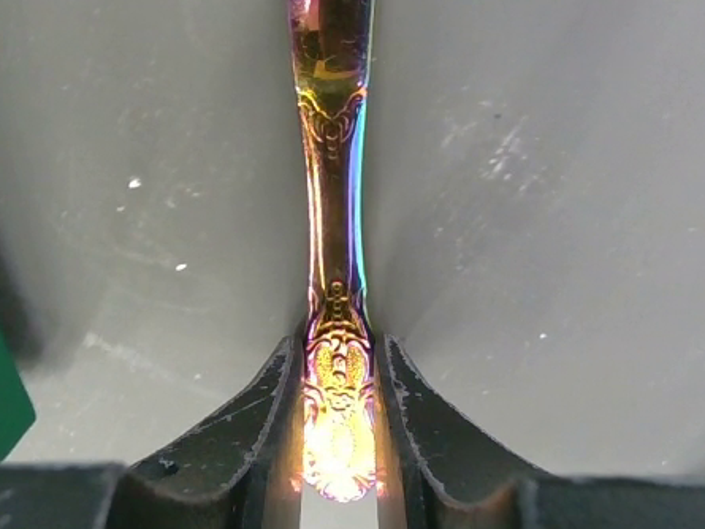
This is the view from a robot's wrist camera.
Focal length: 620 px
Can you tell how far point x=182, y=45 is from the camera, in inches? 4.6 inches.
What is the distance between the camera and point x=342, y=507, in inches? 6.8 inches.
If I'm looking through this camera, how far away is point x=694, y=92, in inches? 4.8 inches.
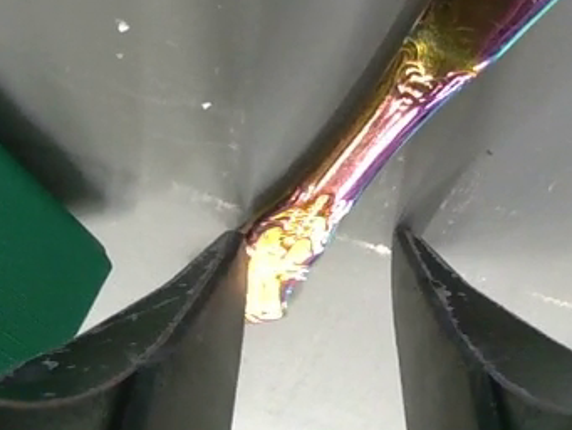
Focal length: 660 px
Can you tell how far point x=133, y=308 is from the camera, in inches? 4.0 inches.
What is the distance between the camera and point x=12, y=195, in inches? 5.2 inches.
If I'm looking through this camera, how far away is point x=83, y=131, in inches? 5.4 inches.
